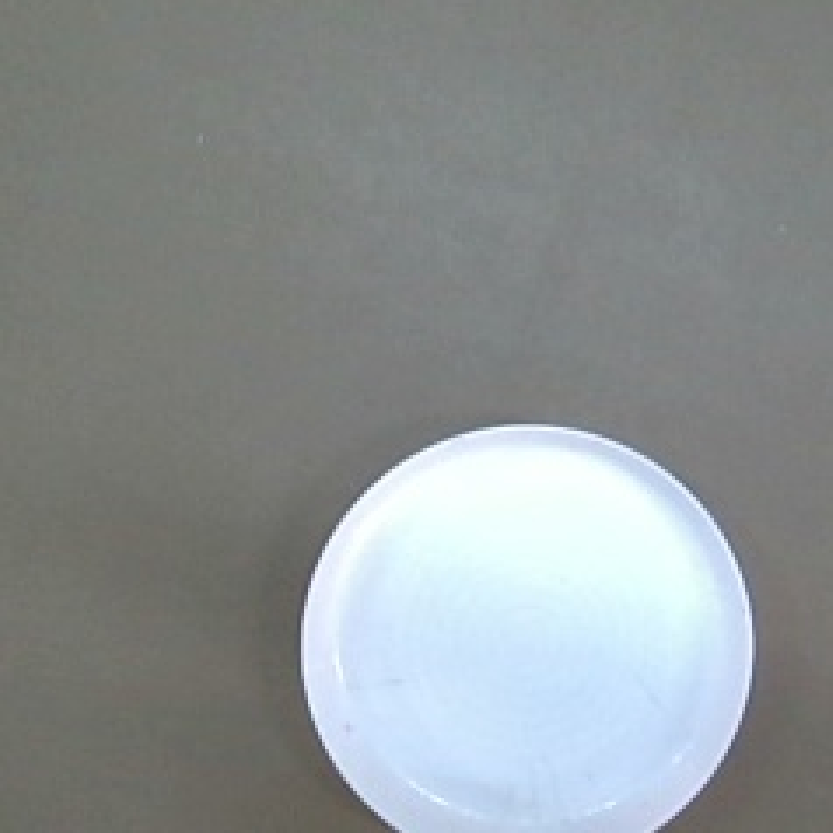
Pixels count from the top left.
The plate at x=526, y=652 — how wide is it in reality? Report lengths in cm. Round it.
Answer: 18 centimeters
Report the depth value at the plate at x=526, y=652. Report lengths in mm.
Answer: 567 millimeters
